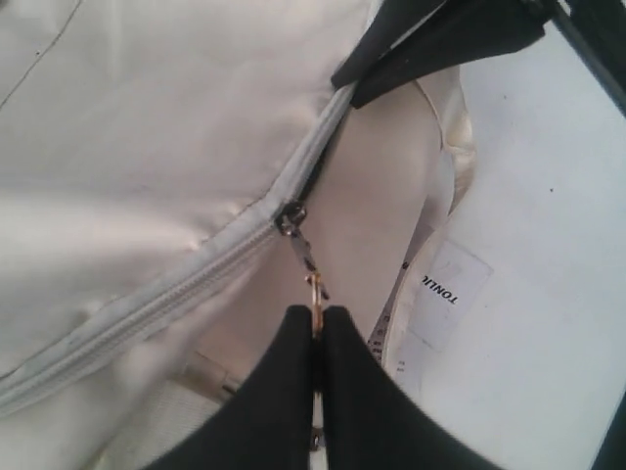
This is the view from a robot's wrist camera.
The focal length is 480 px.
How far back from the lens is the white printed label at 445,295? Roughly is fine.
Answer:
31 cm from the camera.
How far away does the spot at 266,434 sit from the point where this was shot? Roughly is fine.
Answer:
Approximately 7 cm.
How far does the spot at 507,115 lie from the point of view of this shot? Roughly is fine.
Answer:
Looks like 38 cm.
Camera-to-spot at 620,359 range? Roughly is fine.
Answer:
Approximately 29 cm.
Along the viewing direction, how far away is the spot at 456,429? Roughly is fine.
Answer:
Estimated at 28 cm.
Compute the norm of the vector from the spot at 52,28 to the white printed label at 445,295. Roughly is fine.
Answer:
It's about 30 cm.
Tell me how far into the scene the spot at 479,232 sits, measured from the camera. Roughly is fine.
Answer:
I'd estimate 33 cm.
Give me the range from the camera to the spot at 546,318. Roughly is fine.
Answer:
Approximately 31 cm.
